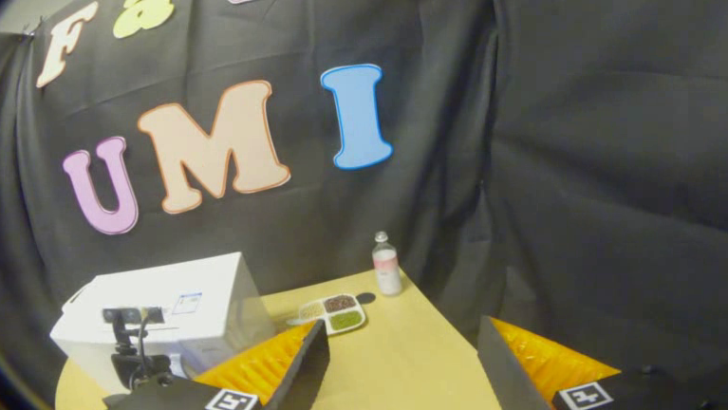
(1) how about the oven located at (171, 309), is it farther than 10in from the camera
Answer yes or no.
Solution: Yes.
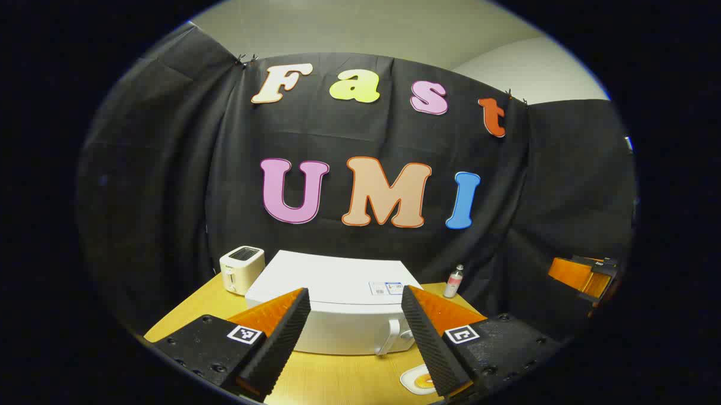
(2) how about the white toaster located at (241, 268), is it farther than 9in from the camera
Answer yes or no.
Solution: Yes.
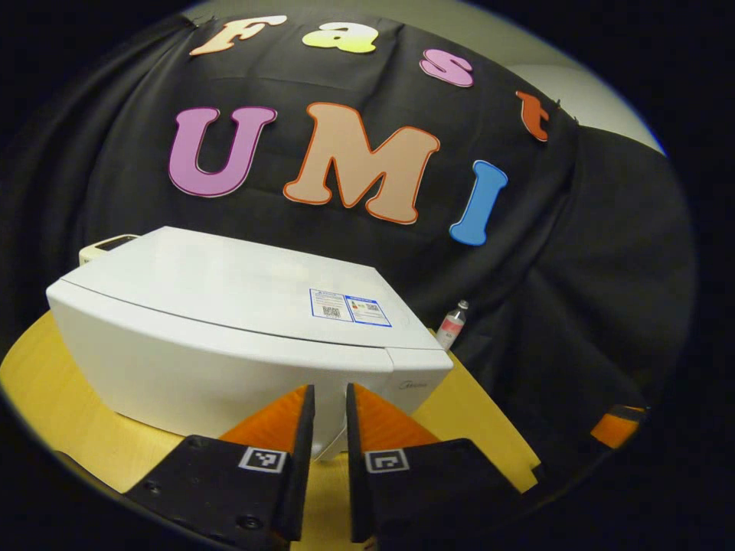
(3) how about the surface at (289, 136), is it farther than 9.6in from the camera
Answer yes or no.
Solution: Yes.
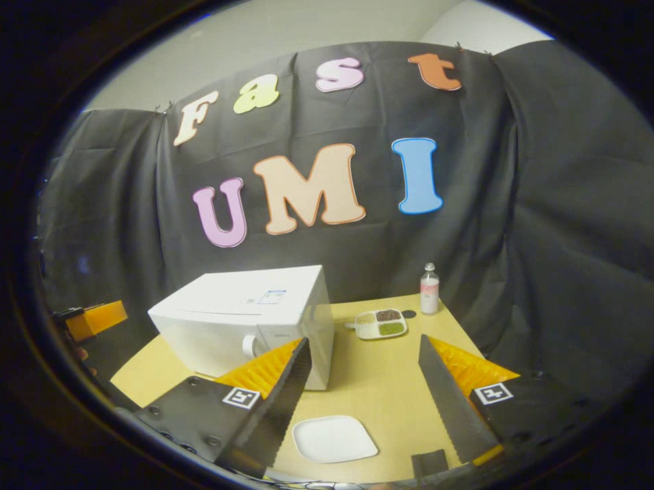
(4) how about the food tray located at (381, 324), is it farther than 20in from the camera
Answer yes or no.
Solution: Yes.
